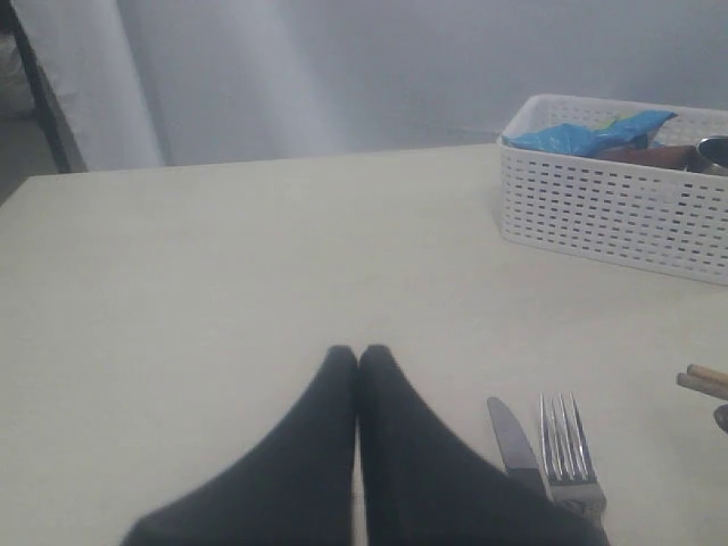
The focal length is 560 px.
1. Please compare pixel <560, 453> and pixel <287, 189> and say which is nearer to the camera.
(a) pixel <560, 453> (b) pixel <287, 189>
(a) pixel <560, 453>
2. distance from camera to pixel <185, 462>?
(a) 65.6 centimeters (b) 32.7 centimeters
(b) 32.7 centimeters
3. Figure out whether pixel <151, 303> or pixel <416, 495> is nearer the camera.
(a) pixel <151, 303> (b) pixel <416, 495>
(b) pixel <416, 495>
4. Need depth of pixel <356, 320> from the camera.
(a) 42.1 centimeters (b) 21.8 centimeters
(a) 42.1 centimeters
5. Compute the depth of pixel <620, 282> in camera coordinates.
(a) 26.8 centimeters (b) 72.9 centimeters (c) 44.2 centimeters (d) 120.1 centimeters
(c) 44.2 centimeters
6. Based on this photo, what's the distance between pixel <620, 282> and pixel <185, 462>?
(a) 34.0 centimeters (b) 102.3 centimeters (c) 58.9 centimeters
(a) 34.0 centimeters
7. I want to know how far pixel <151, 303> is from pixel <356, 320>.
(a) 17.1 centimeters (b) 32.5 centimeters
(a) 17.1 centimeters
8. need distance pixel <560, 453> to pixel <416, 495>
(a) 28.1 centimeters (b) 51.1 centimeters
(a) 28.1 centimeters
